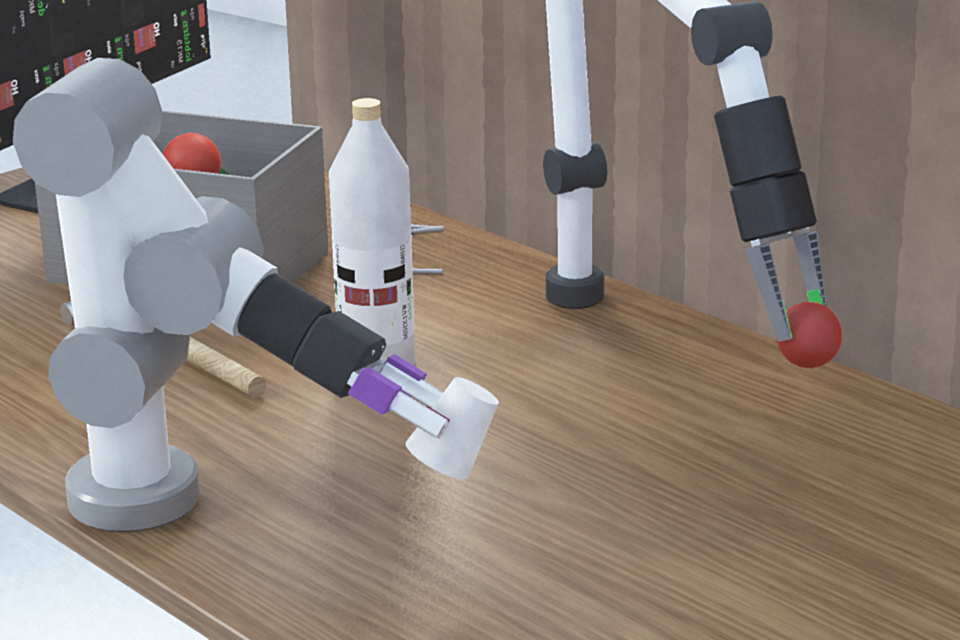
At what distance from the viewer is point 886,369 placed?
2554mm

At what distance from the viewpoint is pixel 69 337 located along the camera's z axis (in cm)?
194.1

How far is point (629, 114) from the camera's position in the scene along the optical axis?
2752 millimetres

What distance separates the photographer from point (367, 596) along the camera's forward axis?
1.894 m

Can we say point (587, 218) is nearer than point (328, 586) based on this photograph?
No

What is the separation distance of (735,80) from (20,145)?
0.672 m

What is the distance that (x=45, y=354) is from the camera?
238.8 centimetres

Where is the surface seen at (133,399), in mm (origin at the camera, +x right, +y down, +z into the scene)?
(-329, 75, 1950)

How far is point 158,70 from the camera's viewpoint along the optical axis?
2.967m

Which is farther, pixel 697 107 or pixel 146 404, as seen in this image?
pixel 697 107

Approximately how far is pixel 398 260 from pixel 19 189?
2.691 feet

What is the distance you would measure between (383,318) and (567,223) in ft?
0.954

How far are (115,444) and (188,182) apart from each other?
539 millimetres

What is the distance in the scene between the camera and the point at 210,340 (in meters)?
2.416

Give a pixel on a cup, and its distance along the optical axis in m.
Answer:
(459,431), 1.900 m

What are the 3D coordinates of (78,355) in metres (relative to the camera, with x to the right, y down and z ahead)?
(-0.381, 0.034, 1.946)

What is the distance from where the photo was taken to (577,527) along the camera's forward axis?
2002mm

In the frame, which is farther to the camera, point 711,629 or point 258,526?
point 258,526
